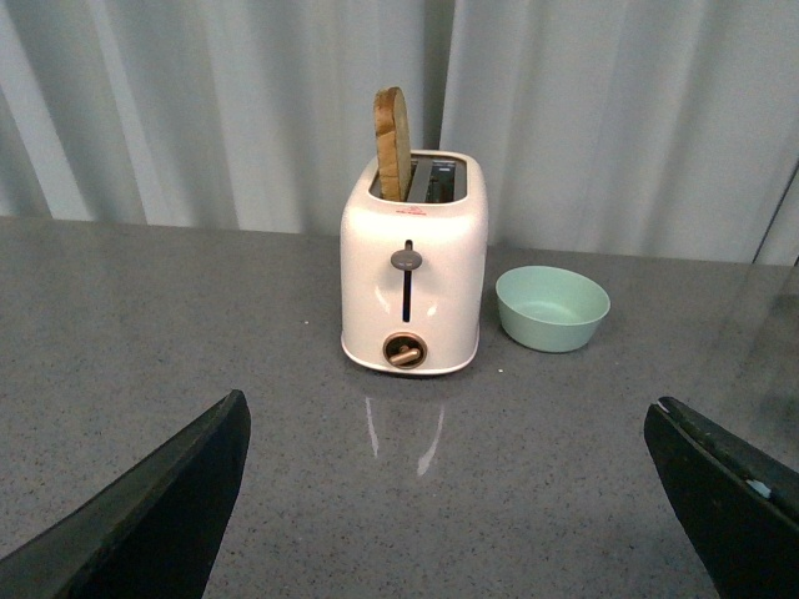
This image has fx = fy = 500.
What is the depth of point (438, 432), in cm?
42.0
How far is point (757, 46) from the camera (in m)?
0.571
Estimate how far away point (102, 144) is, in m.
0.734
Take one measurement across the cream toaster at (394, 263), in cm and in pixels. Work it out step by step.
Real span ≈ 12.1 cm
Endpoints: (341, 263), (483, 263)
Span in pixels = 483 - 341 = 142 px
